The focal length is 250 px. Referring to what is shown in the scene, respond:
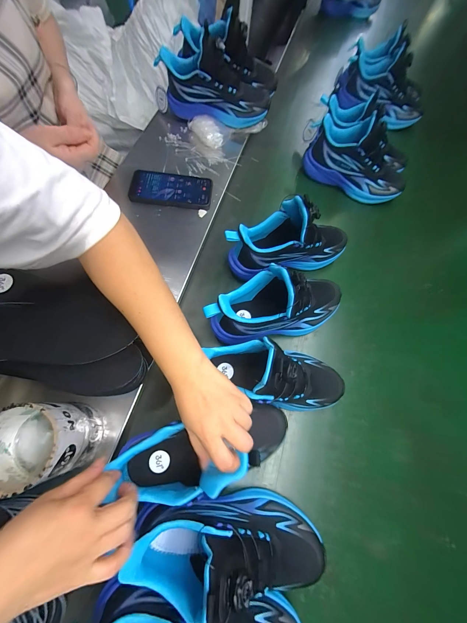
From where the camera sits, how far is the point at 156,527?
0.874 feet

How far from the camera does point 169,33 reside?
65.4 cm

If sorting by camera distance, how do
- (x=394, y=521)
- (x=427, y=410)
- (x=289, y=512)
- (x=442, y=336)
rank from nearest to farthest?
(x=289, y=512), (x=394, y=521), (x=427, y=410), (x=442, y=336)

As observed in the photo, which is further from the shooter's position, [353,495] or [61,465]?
[353,495]

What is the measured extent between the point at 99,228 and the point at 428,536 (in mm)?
598

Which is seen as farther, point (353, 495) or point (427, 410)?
point (427, 410)

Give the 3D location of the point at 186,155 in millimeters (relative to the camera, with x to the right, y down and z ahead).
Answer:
(-108, -359, 565)

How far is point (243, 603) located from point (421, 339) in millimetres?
512

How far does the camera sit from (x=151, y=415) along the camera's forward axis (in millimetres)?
394

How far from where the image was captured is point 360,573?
343mm

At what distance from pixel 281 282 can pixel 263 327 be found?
0.081m

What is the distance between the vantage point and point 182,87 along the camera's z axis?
535 millimetres

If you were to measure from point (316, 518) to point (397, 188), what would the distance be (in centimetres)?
68.3

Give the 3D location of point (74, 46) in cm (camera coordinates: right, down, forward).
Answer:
(-43.7, -72.7, 67.5)

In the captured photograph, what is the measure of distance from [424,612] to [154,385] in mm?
496

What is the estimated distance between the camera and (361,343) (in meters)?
0.473

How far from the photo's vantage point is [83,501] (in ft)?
0.696

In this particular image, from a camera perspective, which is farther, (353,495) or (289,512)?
(353,495)

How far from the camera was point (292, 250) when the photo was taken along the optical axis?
42.5cm

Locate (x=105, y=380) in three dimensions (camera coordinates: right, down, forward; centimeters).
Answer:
(-15.7, 8.5, 30.2)

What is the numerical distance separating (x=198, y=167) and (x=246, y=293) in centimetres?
35.1

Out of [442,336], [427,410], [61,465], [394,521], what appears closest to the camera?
[61,465]

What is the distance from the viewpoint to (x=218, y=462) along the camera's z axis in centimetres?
24.2
